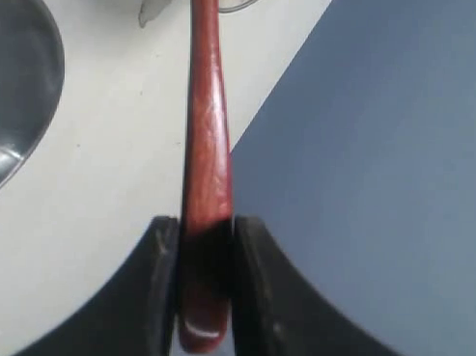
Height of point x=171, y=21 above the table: 0.0 centimetres
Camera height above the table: 20.8 centimetres
